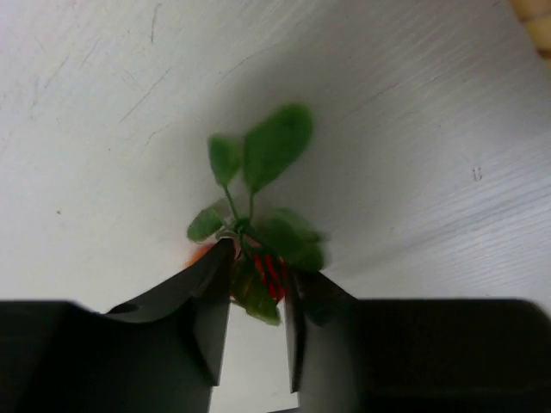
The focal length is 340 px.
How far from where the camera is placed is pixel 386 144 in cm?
11.3

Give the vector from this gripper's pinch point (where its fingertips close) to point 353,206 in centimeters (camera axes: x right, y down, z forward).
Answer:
(3.9, -1.8, -1.4)

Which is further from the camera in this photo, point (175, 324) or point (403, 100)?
point (403, 100)

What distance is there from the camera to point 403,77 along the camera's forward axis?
0.317ft

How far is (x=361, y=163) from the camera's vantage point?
120 millimetres

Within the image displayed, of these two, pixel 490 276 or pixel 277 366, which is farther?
pixel 277 366

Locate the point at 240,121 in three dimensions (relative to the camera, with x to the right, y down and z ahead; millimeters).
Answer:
(-9, -29, 110)

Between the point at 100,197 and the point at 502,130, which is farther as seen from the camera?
the point at 100,197

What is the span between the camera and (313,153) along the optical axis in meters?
0.117

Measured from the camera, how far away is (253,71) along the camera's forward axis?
0.321ft

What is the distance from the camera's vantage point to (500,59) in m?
0.091

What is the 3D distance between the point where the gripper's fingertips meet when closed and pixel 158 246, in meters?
0.049

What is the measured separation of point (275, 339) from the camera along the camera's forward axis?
23.0 cm

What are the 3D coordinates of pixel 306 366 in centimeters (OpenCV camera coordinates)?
(0.7, 2.8, 6.0)

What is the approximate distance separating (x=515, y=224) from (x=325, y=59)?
10.7 cm

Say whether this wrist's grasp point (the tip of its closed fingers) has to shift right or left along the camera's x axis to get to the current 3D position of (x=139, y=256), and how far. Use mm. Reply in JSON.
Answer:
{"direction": "left", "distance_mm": 60}

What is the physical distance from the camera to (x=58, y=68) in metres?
0.101

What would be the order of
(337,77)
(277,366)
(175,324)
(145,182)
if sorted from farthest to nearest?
(277,366)
(145,182)
(337,77)
(175,324)

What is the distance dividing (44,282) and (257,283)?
0.447ft

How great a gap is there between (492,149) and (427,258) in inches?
2.44

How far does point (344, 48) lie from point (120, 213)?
0.111 metres

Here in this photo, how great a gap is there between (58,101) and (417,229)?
0.467ft

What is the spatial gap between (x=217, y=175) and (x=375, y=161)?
5.8 cm

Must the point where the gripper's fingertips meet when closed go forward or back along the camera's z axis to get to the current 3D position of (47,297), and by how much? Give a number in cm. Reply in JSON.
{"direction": "forward", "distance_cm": 5.7}

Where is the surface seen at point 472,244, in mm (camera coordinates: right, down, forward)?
(89, 15, 147)

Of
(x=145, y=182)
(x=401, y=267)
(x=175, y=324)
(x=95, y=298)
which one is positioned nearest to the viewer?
(x=175, y=324)

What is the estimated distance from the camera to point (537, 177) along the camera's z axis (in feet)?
0.391
